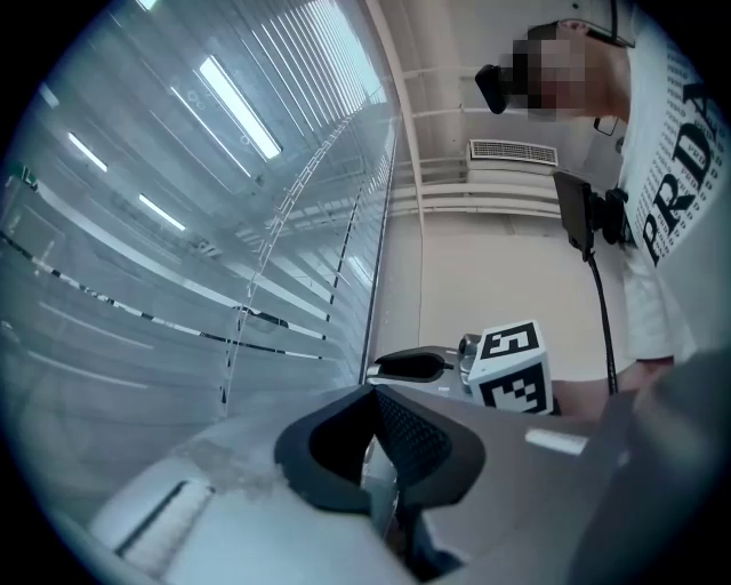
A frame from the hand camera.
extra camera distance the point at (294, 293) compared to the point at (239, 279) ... 46 mm
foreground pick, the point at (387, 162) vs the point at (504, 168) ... the point at (387, 162)
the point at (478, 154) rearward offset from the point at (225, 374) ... 1141 mm
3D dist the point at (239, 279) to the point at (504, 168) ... 2335 mm
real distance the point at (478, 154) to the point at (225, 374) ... 2147 mm
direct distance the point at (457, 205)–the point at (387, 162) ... 1730 mm
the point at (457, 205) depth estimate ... 1651 mm
